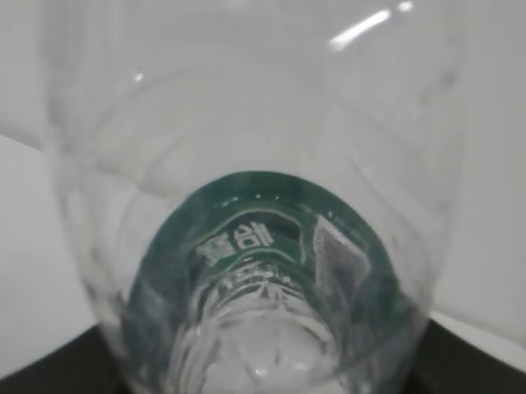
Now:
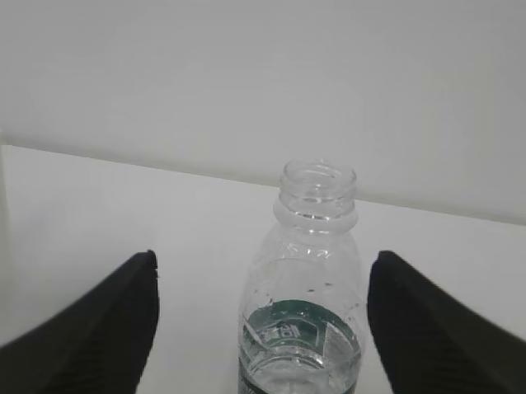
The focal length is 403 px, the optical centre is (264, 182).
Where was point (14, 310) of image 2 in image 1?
out of view
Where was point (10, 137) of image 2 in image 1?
out of view
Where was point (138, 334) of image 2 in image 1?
on the gripper
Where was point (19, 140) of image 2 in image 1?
out of view
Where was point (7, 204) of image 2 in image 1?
out of view
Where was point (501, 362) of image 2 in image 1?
on the gripper
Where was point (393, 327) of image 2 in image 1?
on the gripper
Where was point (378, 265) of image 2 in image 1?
on the gripper
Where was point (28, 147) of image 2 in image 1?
out of view
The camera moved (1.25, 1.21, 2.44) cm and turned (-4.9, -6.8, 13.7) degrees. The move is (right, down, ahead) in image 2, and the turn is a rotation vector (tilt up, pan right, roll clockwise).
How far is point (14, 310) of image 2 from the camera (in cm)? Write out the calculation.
In image 1: out of view, so can't triangulate
Depth by eye ≈ 31.0 cm
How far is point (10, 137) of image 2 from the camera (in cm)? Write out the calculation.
In image 1: out of view, so can't triangulate
Depth by eye ≈ 55.5 cm
